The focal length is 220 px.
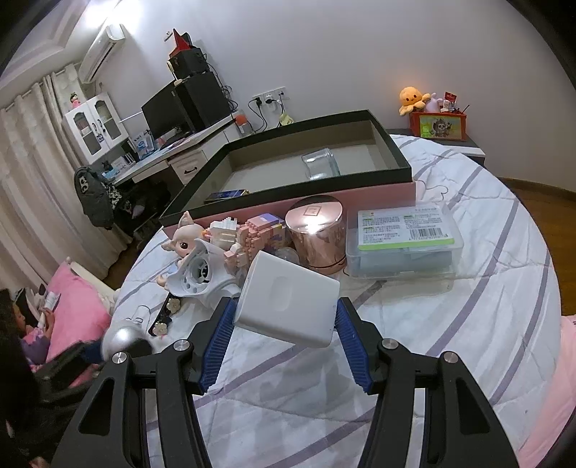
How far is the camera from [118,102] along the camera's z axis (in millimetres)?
1467

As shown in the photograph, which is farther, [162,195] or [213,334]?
[162,195]

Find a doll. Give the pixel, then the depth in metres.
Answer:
[185,241], 0.206 metres

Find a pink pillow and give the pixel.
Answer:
[77,306]

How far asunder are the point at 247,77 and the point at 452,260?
5.140 ft

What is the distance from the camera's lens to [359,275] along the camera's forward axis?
0.514 feet

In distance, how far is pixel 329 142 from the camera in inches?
13.95

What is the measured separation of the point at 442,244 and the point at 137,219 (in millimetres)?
2018

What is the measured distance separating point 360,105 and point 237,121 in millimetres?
803

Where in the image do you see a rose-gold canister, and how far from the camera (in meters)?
(317,230), 0.155 meters

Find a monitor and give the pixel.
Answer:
(169, 108)

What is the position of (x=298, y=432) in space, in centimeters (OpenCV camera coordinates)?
(0.9, 11.0, 9.7)

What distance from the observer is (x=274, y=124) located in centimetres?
136.1

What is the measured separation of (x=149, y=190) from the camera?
170.0 centimetres

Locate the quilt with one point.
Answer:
(468,324)

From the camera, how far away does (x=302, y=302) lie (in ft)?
0.347

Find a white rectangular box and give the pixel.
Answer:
[288, 304]

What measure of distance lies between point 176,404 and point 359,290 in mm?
143

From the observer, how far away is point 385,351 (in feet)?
0.225

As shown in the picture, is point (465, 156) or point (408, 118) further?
point (408, 118)

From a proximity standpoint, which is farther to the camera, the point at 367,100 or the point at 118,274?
the point at 118,274

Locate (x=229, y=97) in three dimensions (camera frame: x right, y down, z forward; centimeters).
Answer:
(-38.6, -106.8, 128.6)

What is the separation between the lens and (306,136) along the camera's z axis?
0.357m
